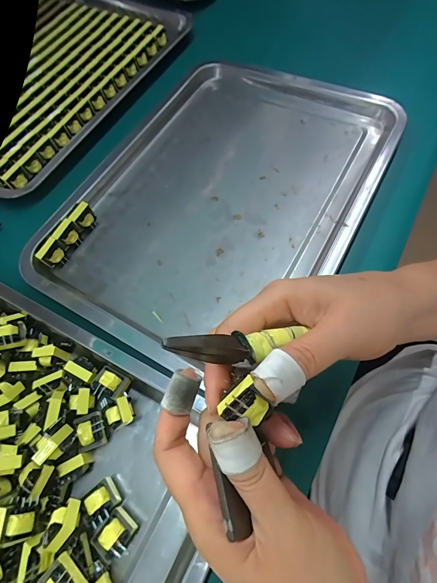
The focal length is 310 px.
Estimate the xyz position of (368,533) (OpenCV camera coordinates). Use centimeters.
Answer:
(12.9, 20.9, 26.3)

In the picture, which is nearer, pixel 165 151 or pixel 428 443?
pixel 428 443

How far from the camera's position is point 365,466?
28.9 cm

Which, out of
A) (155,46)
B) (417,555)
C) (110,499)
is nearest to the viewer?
(417,555)

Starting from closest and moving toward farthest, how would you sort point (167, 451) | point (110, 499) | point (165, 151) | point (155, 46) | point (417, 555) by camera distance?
point (167, 451), point (417, 555), point (110, 499), point (165, 151), point (155, 46)

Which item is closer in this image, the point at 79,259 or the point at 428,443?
the point at 428,443

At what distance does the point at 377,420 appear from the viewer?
0.993 feet

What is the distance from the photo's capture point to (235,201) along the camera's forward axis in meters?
0.330

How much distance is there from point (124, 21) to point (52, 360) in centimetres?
50.4

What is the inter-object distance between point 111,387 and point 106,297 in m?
0.092

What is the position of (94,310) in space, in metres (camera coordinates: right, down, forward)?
(-0.110, 0.017, 0.271)

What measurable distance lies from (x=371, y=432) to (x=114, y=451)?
240 mm

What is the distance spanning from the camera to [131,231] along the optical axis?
0.325m

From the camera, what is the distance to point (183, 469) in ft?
0.498

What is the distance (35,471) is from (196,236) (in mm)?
232

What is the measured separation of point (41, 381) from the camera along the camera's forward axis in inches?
9.62

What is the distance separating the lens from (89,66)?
16.68 inches

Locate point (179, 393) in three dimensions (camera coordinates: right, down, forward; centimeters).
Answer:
(-2.0, 5.3, 16.0)

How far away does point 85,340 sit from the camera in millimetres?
255

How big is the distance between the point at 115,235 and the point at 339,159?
10.23 inches

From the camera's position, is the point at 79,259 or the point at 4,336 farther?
the point at 79,259

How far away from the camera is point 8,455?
202mm

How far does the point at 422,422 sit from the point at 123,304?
268mm
